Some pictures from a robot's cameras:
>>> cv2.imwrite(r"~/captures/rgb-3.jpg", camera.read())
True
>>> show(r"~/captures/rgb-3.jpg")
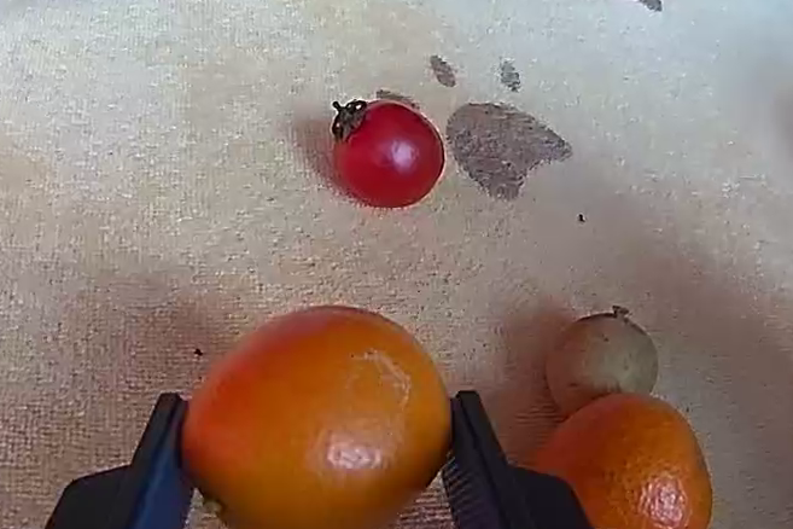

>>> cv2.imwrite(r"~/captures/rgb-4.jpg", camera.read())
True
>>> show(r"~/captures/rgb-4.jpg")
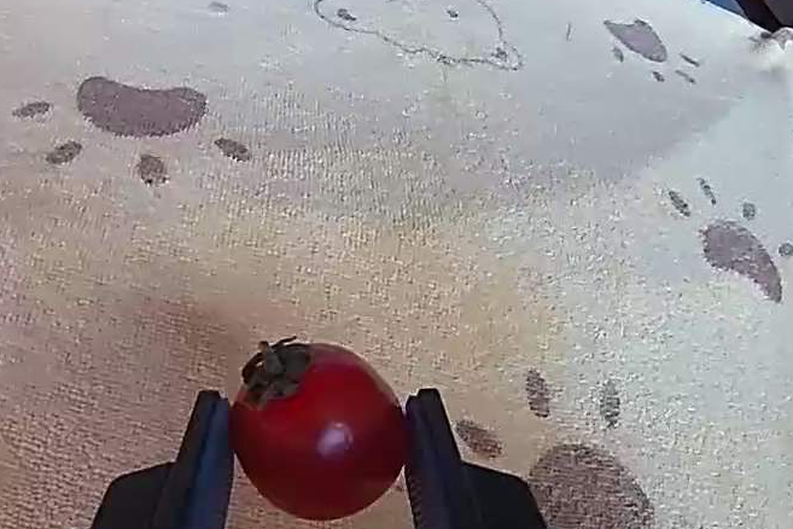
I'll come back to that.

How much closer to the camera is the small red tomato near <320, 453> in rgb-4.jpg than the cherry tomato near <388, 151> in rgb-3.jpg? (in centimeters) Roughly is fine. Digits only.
8
